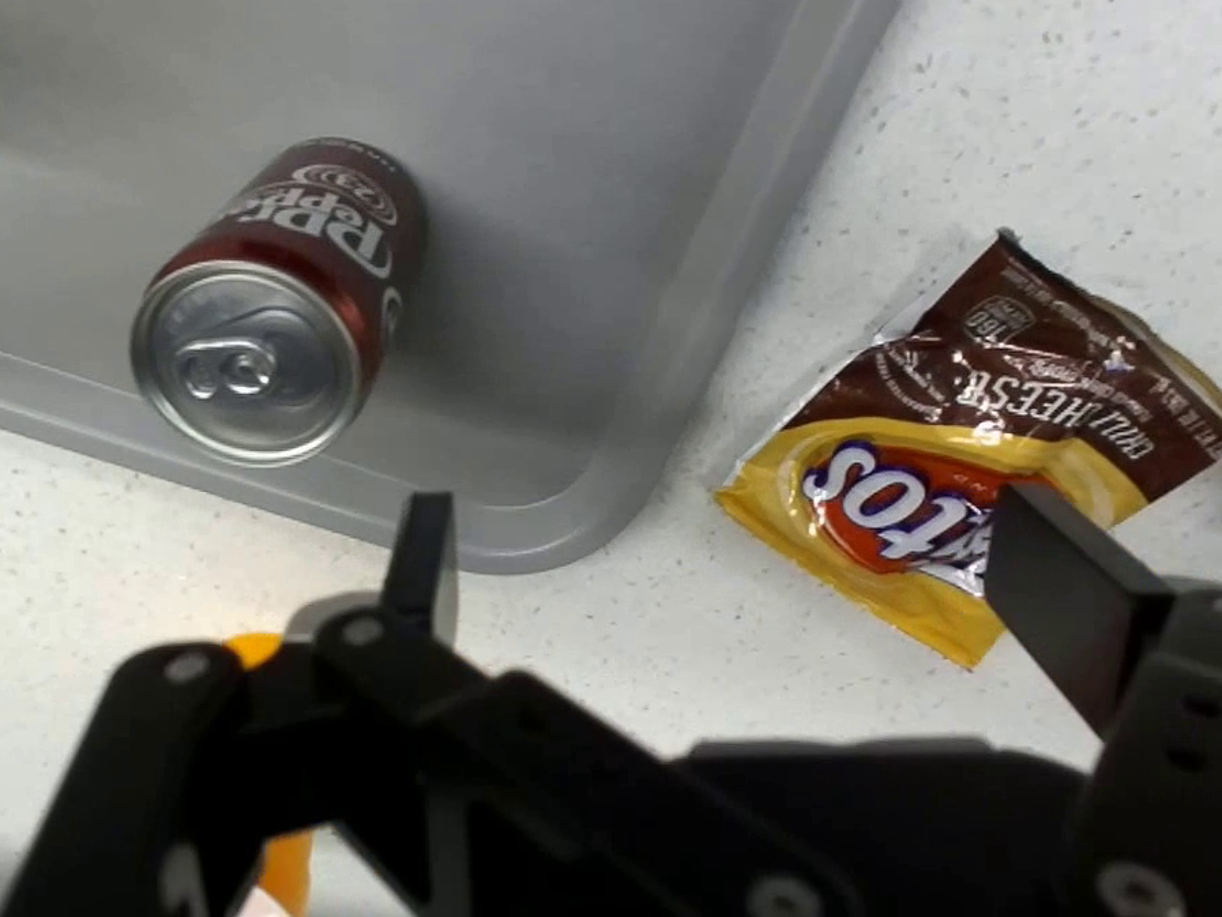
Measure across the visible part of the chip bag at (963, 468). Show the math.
Real size ≈ 13.0 cm
Opposite edges: (826, 581), (1142, 322)
Size in the image = sqrt((1142 - 826)^2 + (581 - 322)^2) = 409 px
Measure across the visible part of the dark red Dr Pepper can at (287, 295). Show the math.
Real size ≈ 5.4 cm
Opposite edges: (213, 221), (372, 381)
Size in the image = sqrt((372 - 213)^2 + (381 - 221)^2) = 226 px
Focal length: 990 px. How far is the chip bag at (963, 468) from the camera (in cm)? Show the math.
Depth = focal length * real size / size in the image = 990 * 13.0 / 409 = 31.5 cm
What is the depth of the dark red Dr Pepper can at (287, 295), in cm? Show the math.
Depth = focal length * real size / size in the image = 990 * 5.4 / 226 = 23.7 cm
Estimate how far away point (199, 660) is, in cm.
10.8
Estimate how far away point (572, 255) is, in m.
0.325
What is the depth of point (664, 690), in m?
0.419
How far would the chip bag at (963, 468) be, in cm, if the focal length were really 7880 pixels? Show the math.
Depth = focal length * real size / size in the image = 7880 * 13.0 / 409 = 250.5 cm
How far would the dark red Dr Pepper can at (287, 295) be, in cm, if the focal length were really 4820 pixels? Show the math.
Depth = focal length * real size / size in the image = 4820 * 5.4 / 226 = 115.2 cm
